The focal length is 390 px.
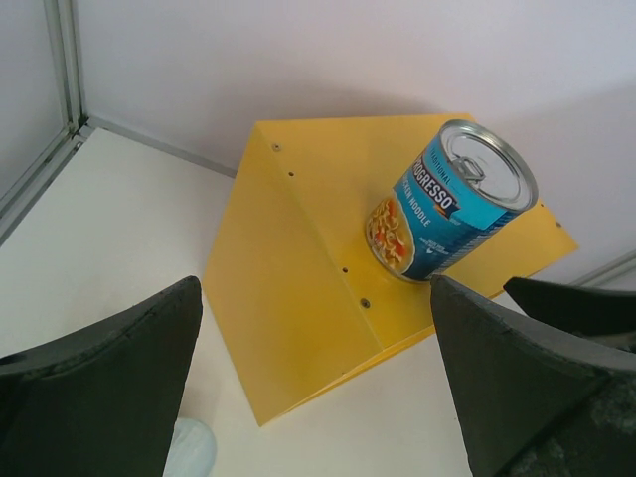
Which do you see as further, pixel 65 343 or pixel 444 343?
pixel 444 343

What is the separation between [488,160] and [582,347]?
0.233 m

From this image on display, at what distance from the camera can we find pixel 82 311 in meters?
0.541

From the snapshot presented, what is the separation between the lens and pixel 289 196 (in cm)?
34.9

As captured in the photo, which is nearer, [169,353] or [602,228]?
[169,353]

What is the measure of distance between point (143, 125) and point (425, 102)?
1.738ft

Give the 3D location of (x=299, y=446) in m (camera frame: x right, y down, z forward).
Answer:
(-0.031, 0.301, 0.557)

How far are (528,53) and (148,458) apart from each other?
0.656m

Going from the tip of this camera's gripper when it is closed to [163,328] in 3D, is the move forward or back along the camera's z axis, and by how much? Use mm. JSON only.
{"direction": "back", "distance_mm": 36}

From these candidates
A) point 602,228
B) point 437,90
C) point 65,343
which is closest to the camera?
point 65,343

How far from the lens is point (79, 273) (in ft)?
1.857

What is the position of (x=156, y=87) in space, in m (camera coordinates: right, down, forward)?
(-0.291, -0.267, 0.678)

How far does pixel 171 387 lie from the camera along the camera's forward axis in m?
0.119

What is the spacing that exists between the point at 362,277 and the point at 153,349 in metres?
0.225

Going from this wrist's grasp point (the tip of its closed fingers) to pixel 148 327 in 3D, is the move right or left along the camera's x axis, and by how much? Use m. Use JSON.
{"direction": "left", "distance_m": 0.044}

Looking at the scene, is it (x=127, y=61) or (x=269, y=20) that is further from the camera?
(x=127, y=61)

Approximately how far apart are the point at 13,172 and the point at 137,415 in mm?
717

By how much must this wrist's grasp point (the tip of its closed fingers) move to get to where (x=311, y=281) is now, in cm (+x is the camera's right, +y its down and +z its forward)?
(-0.6, 2.0, 20.0)

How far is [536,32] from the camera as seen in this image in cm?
53.1

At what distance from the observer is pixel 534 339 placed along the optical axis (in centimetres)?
8.5

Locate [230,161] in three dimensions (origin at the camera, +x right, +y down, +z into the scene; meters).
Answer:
(-0.186, -0.158, 0.789)

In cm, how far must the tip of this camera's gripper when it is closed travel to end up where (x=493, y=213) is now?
16.4

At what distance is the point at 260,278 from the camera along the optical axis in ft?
1.425

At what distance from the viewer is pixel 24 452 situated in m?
0.063

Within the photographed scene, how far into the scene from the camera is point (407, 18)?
1.765 ft

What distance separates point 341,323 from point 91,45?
2.082 feet

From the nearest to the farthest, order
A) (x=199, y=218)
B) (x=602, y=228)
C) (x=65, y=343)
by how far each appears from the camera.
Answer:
(x=65, y=343)
(x=199, y=218)
(x=602, y=228)
